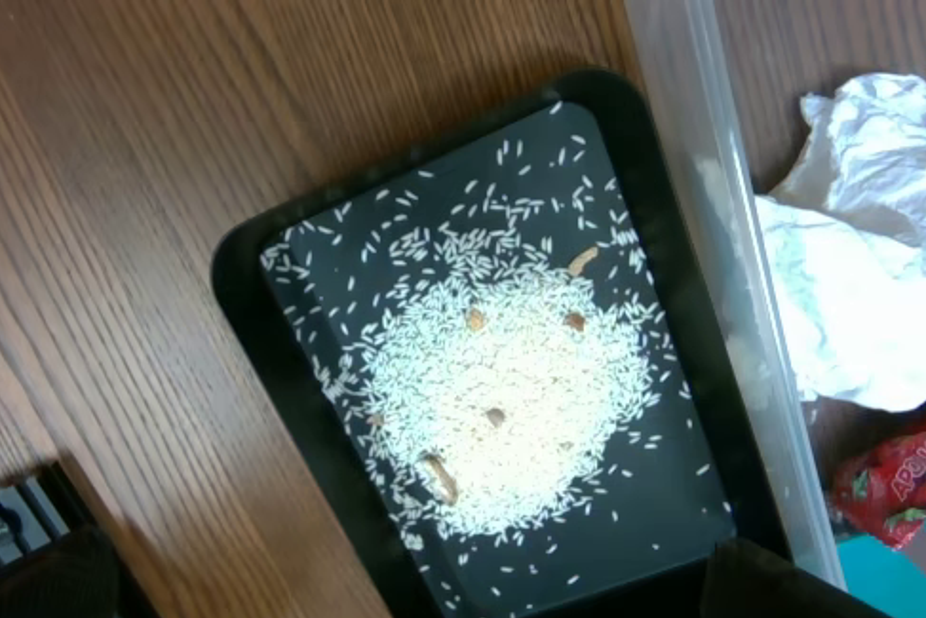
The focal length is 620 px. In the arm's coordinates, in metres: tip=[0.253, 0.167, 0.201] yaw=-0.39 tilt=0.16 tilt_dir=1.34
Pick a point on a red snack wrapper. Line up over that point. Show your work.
Red snack wrapper: pixel (894, 483)
Going straight down, the gripper lands at: (427, 281)
Gap right in the picture ≈ 0.215 m
Gap up in the picture ≈ -0.082 m
Picture right, in the arm's axes = (cos(yaw), sin(yaw)) = (cos(-0.39), sin(-0.39)) = (0.925, -0.380)
Picture up, in the arm's axes = (-sin(yaw), cos(yaw)) = (0.380, 0.925)
Move = gap right · picture right + gap up · picture up = 0.215 · (0.925, -0.380) + (-0.082) · (0.380, 0.925) = (0.168, -0.158) m
New position = tip + move = (0.253, 0.167) + (0.168, -0.158) = (0.421, 0.009) m
Length of the move = √(0.168² + (-0.158)²) = 0.231 m
Already lined up (within 0.02 m)? 0.231 ≥ 0.02, so no
